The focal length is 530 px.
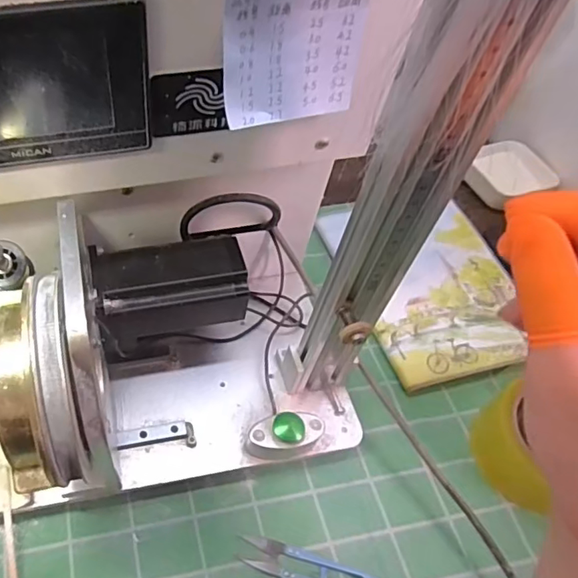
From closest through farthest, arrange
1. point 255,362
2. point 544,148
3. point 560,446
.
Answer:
point 560,446 < point 255,362 < point 544,148

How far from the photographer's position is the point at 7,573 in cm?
33.3

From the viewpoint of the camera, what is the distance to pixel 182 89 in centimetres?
28.2

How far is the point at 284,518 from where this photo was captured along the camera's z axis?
41.1 cm

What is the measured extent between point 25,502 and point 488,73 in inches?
15.05

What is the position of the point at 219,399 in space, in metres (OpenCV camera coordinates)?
(-0.064, 0.093, 0.437)

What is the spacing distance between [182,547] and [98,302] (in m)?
0.195

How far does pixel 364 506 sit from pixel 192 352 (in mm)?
184

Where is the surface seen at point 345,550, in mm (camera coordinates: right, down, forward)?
(34, 195, 408)

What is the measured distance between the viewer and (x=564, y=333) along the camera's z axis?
0.725 feet

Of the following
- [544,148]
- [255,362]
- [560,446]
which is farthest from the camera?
[544,148]

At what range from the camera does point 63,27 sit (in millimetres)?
229

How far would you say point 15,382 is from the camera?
9.37 inches

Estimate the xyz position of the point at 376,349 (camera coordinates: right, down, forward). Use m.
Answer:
(0.070, 0.057, 0.513)

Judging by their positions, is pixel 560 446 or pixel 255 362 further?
pixel 255 362

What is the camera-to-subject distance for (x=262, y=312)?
1.614 ft

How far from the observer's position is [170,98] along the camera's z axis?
0.283 metres

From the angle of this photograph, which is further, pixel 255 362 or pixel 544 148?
pixel 544 148

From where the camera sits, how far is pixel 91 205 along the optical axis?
0.373m

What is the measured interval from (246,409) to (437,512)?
16.4 centimetres

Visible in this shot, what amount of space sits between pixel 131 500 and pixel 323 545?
0.149m

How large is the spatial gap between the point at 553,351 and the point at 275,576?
270 millimetres
